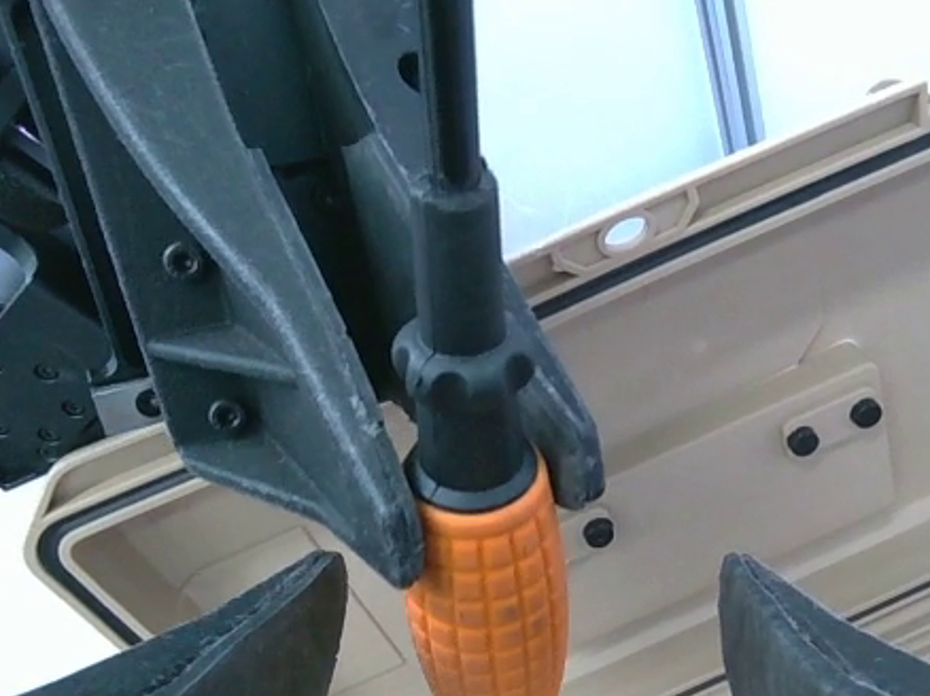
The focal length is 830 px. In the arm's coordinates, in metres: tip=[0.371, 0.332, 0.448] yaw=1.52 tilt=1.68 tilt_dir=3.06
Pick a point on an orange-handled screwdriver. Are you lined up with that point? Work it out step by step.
Orange-handled screwdriver: pixel (489, 597)
Where the gripper would land if it went straight down: (529, 574)
Offset right in the image: about -0.001 m
Offset up in the image: about -0.017 m
Image right, in the arm's axes = (cos(yaw), sin(yaw)) = (cos(1.52), sin(1.52)) = (0.051, 0.999)
Image up, in the arm's axes = (-sin(yaw), cos(yaw)) = (-0.999, 0.051)
Move = offset right * image right + offset up * image up = -0.001 * (0.051, 0.999) + (-0.017) * (-0.999, 0.051) = (0.017, -0.002) m
Target = tip + move = (0.371, 0.332) + (0.017, -0.002) = (0.388, 0.330) m
Length of the move = sqrt(0.017^2 + (-0.002)^2) = 0.017 m
Lined up (within 0.02 m)? 0.017 < 0.02, so yes
